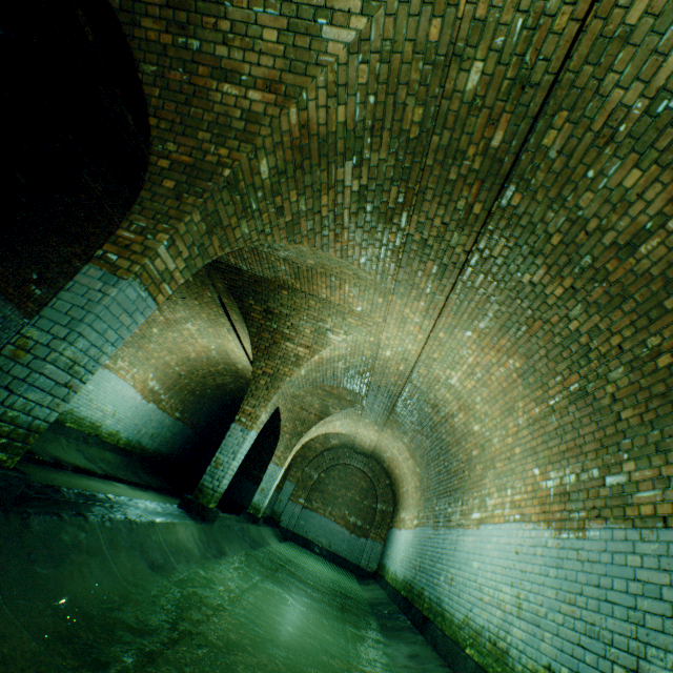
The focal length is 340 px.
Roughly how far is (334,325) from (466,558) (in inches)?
186

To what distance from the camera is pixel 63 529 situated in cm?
278

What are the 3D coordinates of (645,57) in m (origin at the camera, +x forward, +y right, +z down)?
(2.30, 2.11, -1.91)

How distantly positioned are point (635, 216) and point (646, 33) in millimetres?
1233

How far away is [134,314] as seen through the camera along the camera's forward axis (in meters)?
3.04

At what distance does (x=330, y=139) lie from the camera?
3.42 meters

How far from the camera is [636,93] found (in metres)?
2.43

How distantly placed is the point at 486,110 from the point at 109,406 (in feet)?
37.5

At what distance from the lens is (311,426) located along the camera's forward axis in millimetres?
11820

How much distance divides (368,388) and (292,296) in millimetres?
3606

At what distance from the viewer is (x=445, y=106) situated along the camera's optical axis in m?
3.04

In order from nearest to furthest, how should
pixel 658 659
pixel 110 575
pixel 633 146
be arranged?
pixel 658 659, pixel 633 146, pixel 110 575

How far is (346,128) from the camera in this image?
336cm

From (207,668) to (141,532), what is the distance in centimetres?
171

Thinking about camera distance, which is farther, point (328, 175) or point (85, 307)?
point (328, 175)

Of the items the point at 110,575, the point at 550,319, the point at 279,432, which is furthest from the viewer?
the point at 279,432

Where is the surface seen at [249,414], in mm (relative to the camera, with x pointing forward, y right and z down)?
(7336, -1891, 1708)

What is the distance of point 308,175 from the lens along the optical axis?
145 inches

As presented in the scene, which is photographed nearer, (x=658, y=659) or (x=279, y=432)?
(x=658, y=659)

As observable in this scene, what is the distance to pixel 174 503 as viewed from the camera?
1054cm

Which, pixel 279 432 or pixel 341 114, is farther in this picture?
pixel 279 432

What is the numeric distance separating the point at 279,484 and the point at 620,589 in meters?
14.7

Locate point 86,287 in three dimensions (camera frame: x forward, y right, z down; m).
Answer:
(2.81, -2.09, -0.41)
